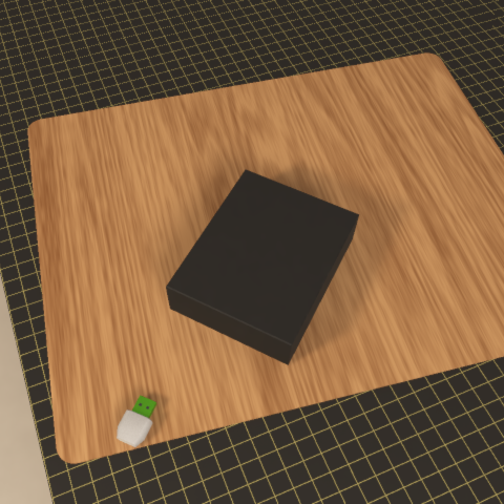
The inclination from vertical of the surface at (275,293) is 90 deg.
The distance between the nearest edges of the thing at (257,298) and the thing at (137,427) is 6 cm.
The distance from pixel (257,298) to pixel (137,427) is 11 cm.
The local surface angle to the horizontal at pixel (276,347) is 90 deg.
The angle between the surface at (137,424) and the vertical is 90 deg.
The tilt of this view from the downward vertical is 33 deg.
